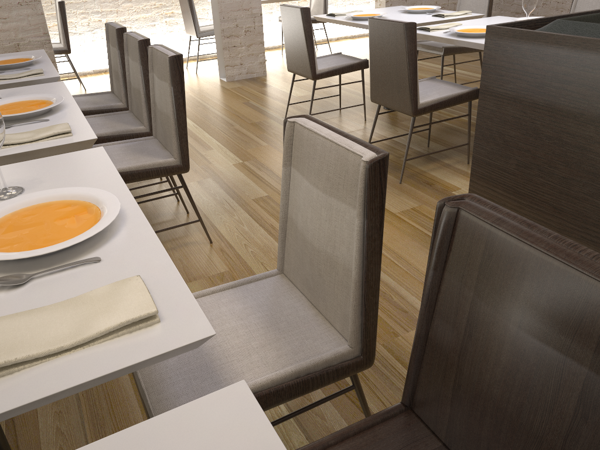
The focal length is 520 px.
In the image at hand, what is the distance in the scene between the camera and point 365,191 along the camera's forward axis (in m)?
1.02

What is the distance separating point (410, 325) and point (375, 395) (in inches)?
14.6

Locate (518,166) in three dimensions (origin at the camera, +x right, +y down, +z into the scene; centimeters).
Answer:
(85, -14, 201)

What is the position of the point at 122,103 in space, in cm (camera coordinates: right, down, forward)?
(-109, -62, 320)

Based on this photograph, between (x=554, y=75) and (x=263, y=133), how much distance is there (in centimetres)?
253

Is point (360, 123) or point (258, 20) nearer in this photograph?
point (360, 123)

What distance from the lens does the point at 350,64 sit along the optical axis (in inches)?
155

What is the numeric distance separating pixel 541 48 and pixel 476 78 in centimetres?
371

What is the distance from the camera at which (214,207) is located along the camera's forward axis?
2897 mm

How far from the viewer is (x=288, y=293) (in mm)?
1379

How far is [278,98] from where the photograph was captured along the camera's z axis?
4932mm

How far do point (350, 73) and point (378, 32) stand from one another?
2.88m

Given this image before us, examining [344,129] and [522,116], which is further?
[344,129]

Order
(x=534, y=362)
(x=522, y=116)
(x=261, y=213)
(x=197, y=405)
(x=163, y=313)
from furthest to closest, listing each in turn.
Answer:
(x=261, y=213), (x=522, y=116), (x=163, y=313), (x=534, y=362), (x=197, y=405)

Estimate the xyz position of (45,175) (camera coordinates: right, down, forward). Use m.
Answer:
(-0.69, -0.07, 1.40)

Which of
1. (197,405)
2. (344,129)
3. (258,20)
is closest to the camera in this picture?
(197,405)

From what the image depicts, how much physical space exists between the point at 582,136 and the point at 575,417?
1304 millimetres

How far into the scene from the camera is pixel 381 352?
5.95 feet

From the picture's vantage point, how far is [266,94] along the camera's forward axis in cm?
511

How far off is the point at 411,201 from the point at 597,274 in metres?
2.23

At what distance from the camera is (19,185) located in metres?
1.34

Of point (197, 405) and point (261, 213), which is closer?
point (197, 405)

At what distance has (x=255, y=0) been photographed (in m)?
5.49
